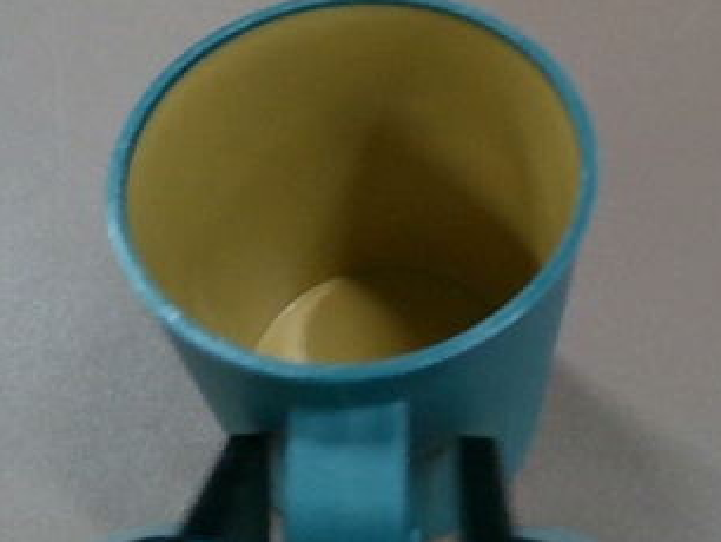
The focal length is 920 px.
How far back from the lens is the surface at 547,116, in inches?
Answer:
Its depth is about 6.4 in.
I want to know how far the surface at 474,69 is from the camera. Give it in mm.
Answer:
It's about 174 mm away.
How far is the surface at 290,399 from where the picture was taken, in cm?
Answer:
About 13.8 cm.
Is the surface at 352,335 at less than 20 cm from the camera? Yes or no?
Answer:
no
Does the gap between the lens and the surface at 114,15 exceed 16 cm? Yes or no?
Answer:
yes
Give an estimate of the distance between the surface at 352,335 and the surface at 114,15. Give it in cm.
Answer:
Roughly 16.3 cm.
